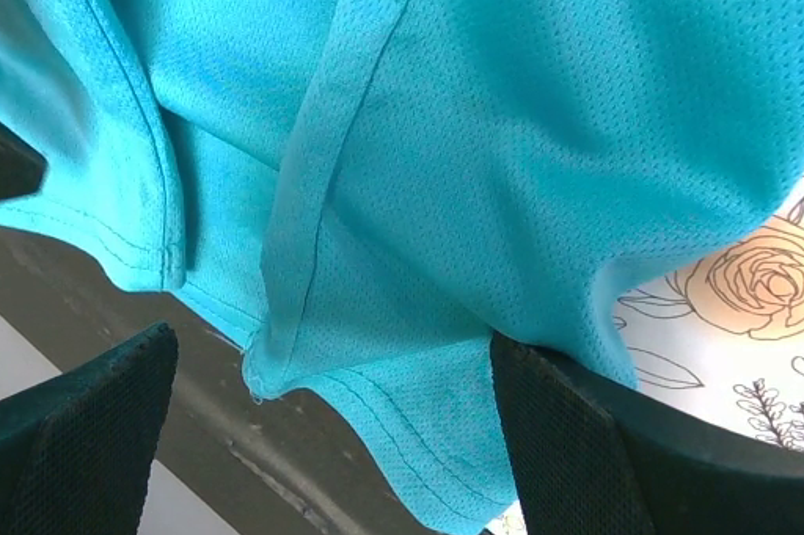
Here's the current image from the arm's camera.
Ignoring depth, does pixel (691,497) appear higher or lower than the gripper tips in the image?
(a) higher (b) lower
(b)
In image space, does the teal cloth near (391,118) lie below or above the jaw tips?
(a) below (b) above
(b)
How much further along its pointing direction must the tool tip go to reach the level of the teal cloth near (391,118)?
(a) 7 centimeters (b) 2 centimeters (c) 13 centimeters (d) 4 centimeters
(b)
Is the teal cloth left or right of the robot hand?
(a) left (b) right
(b)
